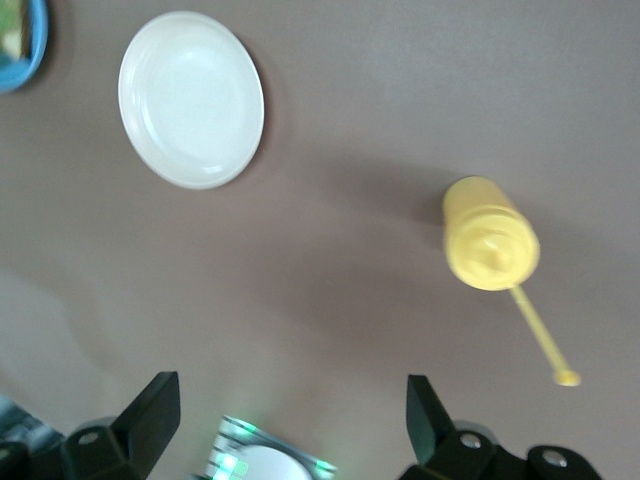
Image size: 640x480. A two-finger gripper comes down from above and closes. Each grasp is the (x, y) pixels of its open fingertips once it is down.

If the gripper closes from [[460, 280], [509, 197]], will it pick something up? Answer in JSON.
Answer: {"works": true}

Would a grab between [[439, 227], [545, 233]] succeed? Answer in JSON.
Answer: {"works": true}

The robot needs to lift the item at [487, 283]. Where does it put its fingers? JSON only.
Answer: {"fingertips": [[438, 261], [542, 225]]}

